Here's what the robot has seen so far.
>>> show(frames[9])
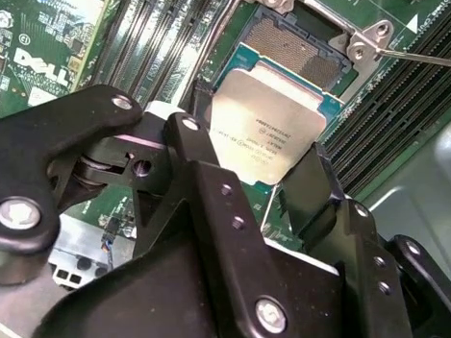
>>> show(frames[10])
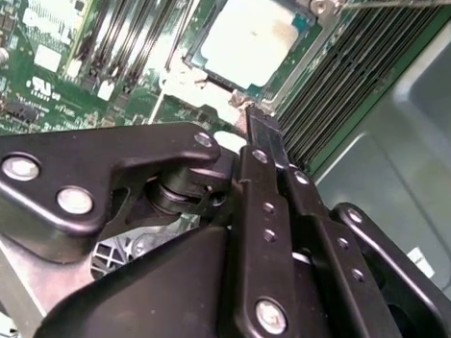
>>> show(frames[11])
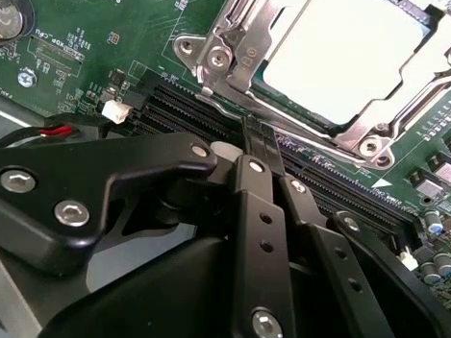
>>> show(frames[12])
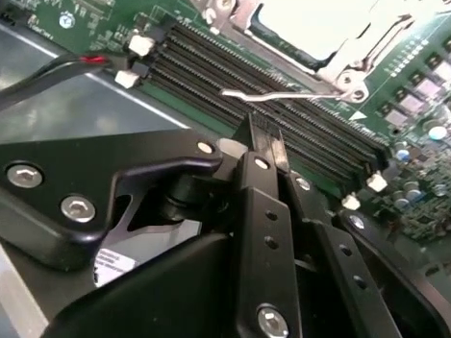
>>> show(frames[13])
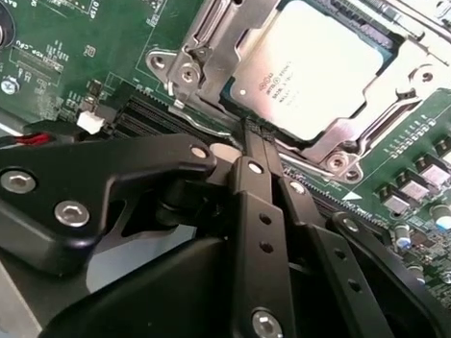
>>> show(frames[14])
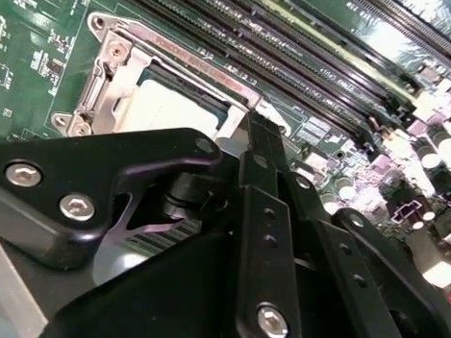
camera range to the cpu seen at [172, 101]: 0.169 metres
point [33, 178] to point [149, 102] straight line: 0.101 metres
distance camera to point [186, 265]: 0.077 metres
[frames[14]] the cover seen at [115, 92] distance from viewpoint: 0.171 metres
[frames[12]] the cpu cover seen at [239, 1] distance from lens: 0.167 metres
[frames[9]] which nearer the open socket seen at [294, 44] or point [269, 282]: point [269, 282]
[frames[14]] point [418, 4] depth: 0.145 metres
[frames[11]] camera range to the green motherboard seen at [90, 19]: 0.139 metres
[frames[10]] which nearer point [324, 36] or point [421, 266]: point [421, 266]
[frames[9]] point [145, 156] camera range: 0.104 metres
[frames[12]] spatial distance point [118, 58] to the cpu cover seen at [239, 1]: 0.063 metres
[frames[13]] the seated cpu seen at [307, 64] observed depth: 0.128 metres
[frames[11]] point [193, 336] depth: 0.065 metres
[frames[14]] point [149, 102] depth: 0.170 metres
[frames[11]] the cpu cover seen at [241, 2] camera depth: 0.123 metres
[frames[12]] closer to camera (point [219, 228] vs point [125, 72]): point [219, 228]
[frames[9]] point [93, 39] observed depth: 0.141 metres
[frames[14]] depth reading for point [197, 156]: 0.109 metres
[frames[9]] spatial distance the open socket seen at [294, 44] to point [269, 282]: 0.128 metres
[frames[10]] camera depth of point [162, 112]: 0.240 metres
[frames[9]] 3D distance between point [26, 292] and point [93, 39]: 0.106 metres
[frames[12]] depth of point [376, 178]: 0.206 metres
